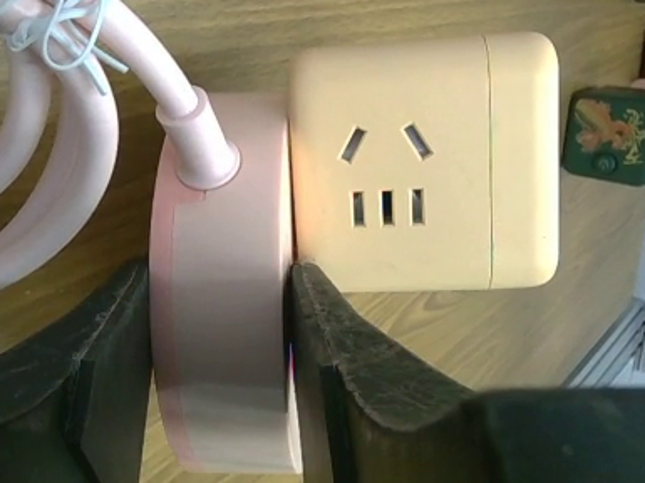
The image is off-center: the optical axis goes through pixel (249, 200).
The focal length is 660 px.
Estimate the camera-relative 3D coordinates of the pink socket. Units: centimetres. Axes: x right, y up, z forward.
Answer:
[-0.5, -0.9, 13.6]
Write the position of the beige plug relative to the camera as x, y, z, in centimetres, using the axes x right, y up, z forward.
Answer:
[3.8, 0.8, 14.2]
